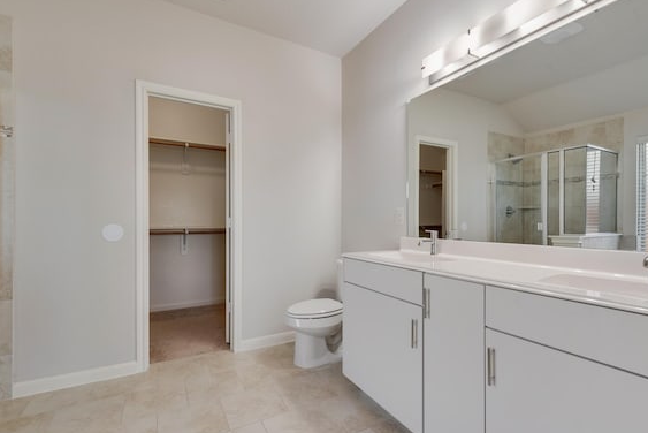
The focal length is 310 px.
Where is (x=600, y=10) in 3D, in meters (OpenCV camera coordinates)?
(1.13, -0.84, 1.25)

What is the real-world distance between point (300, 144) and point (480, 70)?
1.55 metres

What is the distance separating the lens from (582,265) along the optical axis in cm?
128

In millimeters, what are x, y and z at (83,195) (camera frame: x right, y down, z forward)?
(-1572, -137, 2052)

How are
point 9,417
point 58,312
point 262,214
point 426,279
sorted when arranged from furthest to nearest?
point 262,214 > point 58,312 > point 9,417 > point 426,279

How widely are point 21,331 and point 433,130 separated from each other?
2.86 m

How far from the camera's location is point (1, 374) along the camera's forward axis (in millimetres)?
1834

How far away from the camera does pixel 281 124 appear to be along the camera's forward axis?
9.04 ft

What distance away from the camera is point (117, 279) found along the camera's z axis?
2.14 m

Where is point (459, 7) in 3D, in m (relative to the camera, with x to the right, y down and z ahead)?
(0.81, -1.24, 1.85)

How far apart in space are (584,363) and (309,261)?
222cm

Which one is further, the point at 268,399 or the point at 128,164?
the point at 128,164

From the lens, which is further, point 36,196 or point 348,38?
point 348,38

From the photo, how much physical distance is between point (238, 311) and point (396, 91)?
2.14 metres

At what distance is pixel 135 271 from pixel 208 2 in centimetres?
202

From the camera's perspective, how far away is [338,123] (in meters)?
3.03

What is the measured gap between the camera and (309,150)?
288cm

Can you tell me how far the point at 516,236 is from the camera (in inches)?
62.0

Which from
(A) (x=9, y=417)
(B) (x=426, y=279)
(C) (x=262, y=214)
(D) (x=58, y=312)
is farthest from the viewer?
(C) (x=262, y=214)

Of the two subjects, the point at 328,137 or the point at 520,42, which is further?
the point at 328,137

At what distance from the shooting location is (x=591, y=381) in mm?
802

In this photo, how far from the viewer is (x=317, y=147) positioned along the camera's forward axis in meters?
2.92

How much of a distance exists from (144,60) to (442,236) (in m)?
2.41
